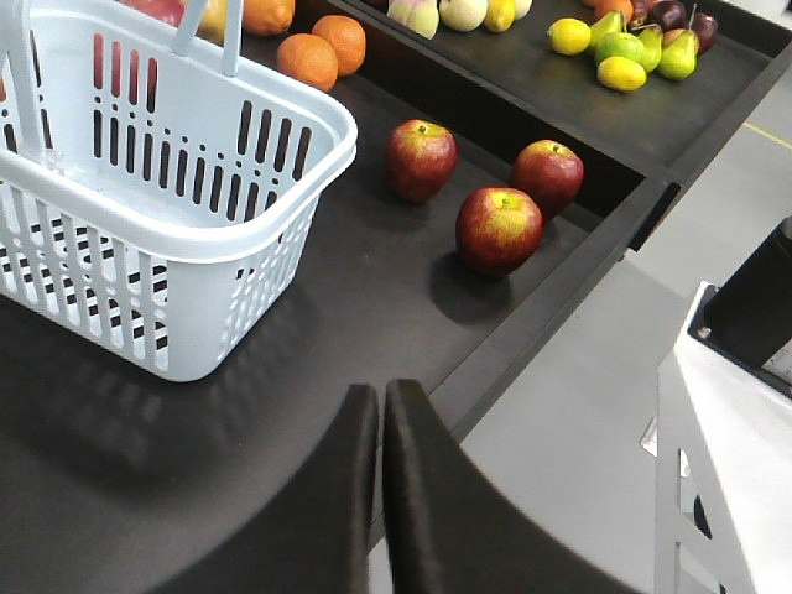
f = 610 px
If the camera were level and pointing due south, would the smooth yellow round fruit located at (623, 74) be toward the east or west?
west
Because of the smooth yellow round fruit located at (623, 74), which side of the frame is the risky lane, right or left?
right
